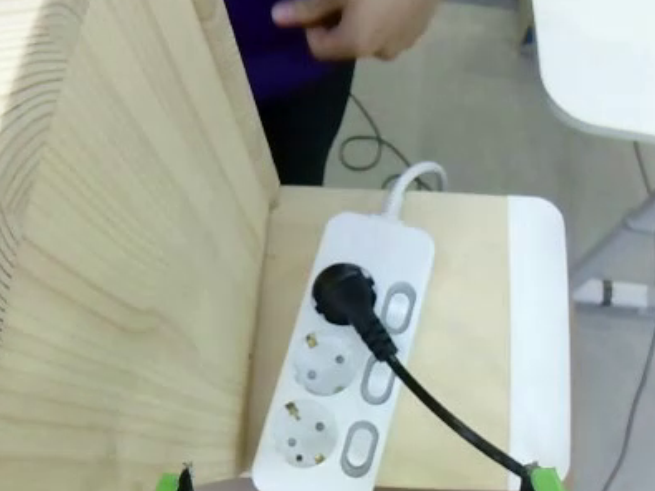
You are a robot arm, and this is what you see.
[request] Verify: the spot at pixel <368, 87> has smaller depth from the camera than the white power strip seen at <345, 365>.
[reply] No.
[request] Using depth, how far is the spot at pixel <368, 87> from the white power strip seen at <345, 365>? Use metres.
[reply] ~1.29 m
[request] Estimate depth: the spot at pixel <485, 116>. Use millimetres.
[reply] I'd say 1479 mm.
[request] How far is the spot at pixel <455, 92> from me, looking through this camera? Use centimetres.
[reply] It's roughly 151 cm from the lens.
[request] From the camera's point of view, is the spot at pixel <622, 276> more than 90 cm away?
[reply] Yes.
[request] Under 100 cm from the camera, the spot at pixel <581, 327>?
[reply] No.
